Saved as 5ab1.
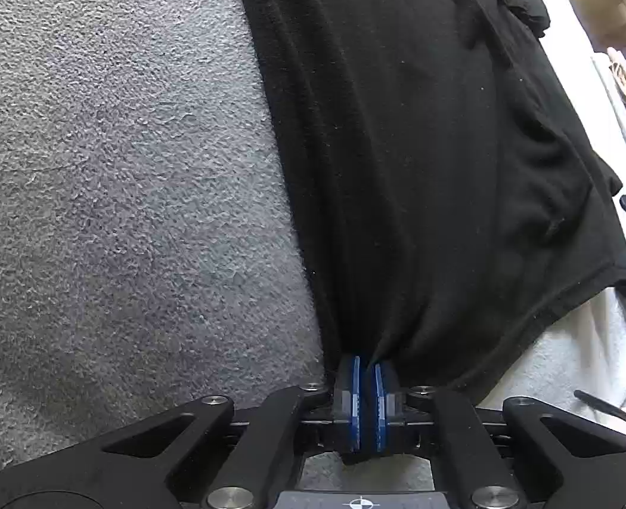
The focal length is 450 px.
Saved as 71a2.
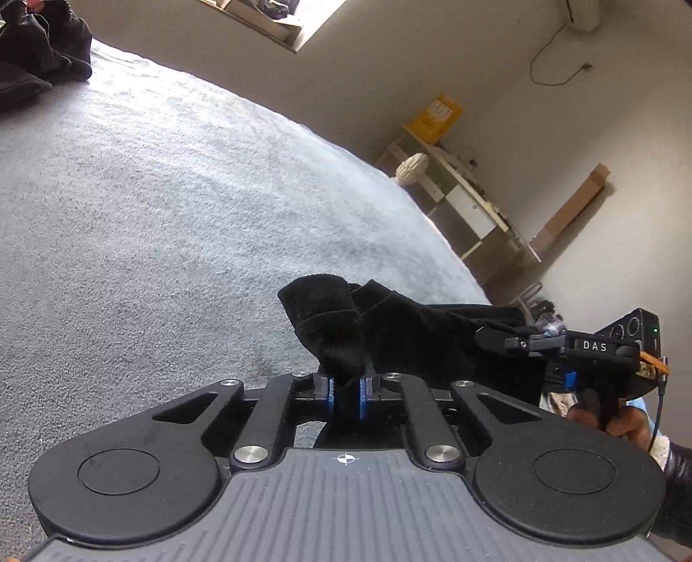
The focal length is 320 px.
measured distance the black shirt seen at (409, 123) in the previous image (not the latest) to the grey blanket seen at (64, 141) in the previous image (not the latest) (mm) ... 136
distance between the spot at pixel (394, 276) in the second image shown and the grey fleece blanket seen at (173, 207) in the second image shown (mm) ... 290
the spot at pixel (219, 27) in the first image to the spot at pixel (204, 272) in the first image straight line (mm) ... 83
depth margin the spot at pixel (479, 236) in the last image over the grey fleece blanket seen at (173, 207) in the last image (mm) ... 1111
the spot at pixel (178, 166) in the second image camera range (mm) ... 248
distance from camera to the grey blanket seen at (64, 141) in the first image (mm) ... 101
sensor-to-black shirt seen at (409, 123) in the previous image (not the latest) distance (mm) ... 182
